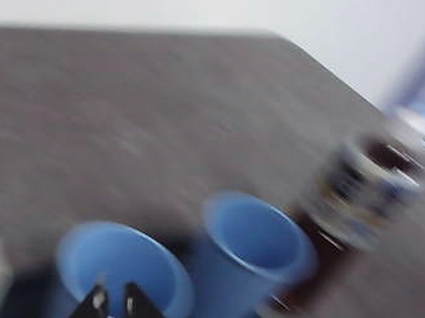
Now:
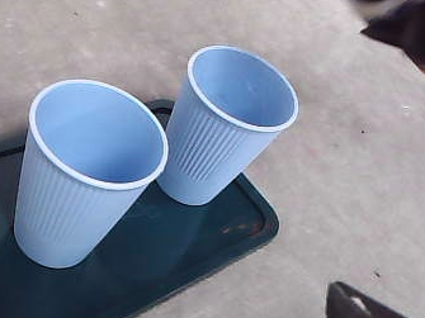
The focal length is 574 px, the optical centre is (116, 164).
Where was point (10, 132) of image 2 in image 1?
[40, 265]
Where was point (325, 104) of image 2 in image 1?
hidden
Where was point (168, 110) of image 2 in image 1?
[188, 248]
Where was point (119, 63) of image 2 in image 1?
[145, 204]
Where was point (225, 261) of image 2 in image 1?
out of view
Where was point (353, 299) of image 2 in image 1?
on the gripper
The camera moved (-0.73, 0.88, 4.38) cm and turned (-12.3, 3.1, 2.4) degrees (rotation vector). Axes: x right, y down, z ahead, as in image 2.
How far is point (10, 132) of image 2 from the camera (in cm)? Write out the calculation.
Same point in image 1: (40, 265)
Lens distortion: small
Without the rotation = (40, 265) rotated by (12.3, -3.1, -2.4) degrees = (11, 145)
Shift in y = 145 - 132 = 13 px
Pixels from centre = 145 - 164 = -19 px
Depth = (focal length * move down - pixels from centre * move ahead) / shift = (574 * 0.88 - (-19) * 4.38) / 13 = (505.12 - (-83.22)) / 13 = 588.34 / 13 = 45.3 cm
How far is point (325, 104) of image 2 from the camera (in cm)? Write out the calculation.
Same point in image 1: hidden, so can't triangulate
Depth by eye ~ 63.7 cm
